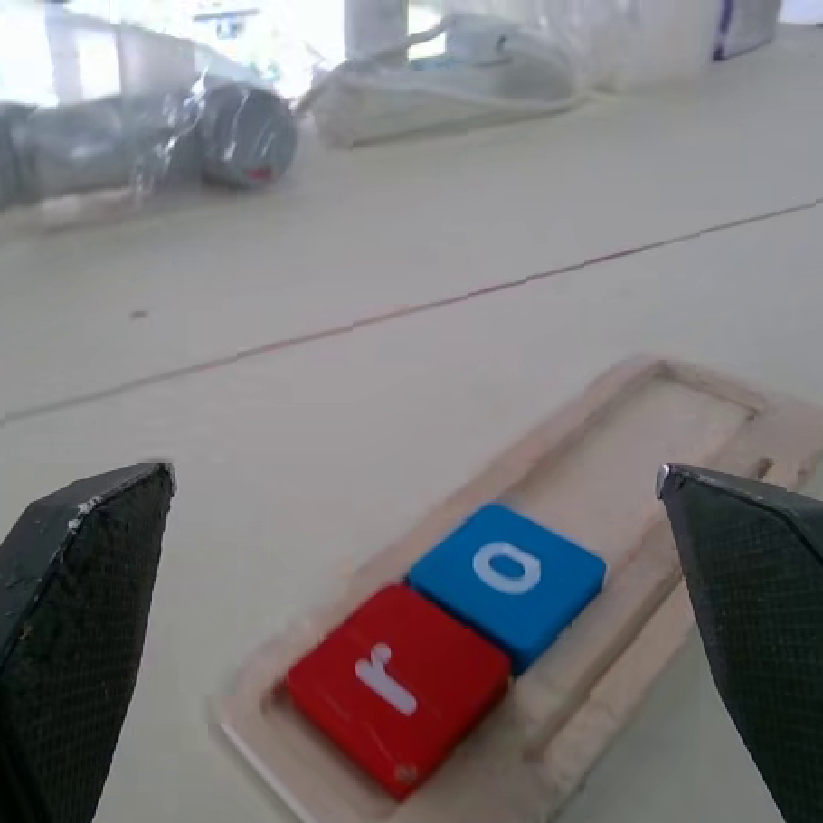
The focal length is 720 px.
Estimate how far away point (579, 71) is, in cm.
42.9
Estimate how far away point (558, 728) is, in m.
0.12
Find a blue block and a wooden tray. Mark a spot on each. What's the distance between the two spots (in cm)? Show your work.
Blue block: pixel (507, 577), depth ≈ 14.5 cm
Wooden tray: pixel (583, 471), depth ≈ 17.3 cm
Difference in the image plane ≈ 3.2 cm
Depth difference = 17.3 - 14.5 = 2.8 cm
Total distance = sqrt(difference in the image plane^2 + depth difference^2) = sqrt(3.2^2 + 2.8^2) = 4.3 cm
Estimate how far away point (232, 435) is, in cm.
19.7
